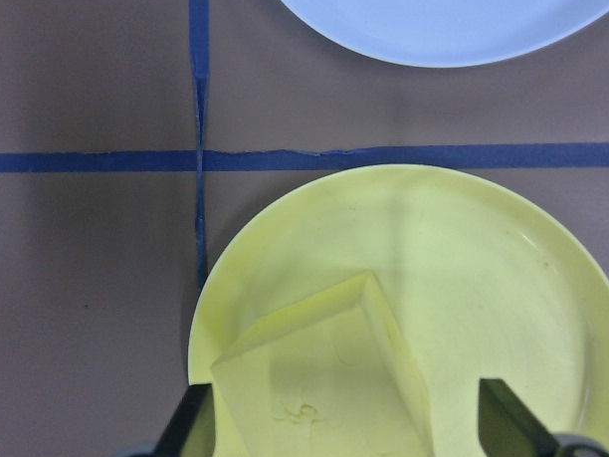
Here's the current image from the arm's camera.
Measure the spot at (311, 430) to the spot at (113, 122), straight line. Answer in m.
Answer: 0.178 m
what depth is the spot at (599, 180) at
Answer in m.
Answer: 0.199 m
What's the distance from my viewpoint to the yellow block at (318, 386)? Answer in m. If it isn't there, say absent.
Answer: 0.165 m
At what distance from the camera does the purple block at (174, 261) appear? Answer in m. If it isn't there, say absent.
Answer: absent
Locate a yellow plate with one point. If it isn't there, say absent.
Answer: (506, 288)
